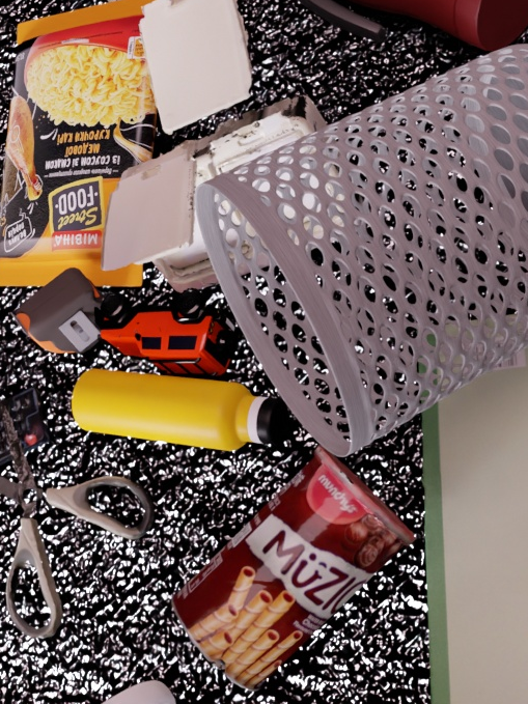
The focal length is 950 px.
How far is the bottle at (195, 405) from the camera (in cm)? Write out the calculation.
Endpoints: (72, 395), (293, 425)
Physical size ≈ 14.4 cm
Size in pixels = sqrt((293 - 72)^2 + (425 - 395)^2) = 223 px
Depth = focal length * physical size / size in pixels = 950 * 14.4 / 223 = 61.3 cm
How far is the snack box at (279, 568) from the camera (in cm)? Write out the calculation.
Endpoints: (203, 656), (370, 490)
Physical size ≈ 12.9 cm
Size in pixels = sqrt((370 - 203)^2 + (656 - 490)^2) = 235 px
Depth = focal length * physical size / size in pixels = 950 * 12.9 / 235 = 52.1 cm
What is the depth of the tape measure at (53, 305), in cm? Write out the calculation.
Endpoints: (29, 337), (95, 289)
Physical size ≈ 5.9 cm
Size in pixels = sqrt((95 - 29)^2 + (337 - 289)^2) = 82 px
Depth = focal length * physical size / size in pixels = 950 * 5.9 / 82 = 68.4 cm
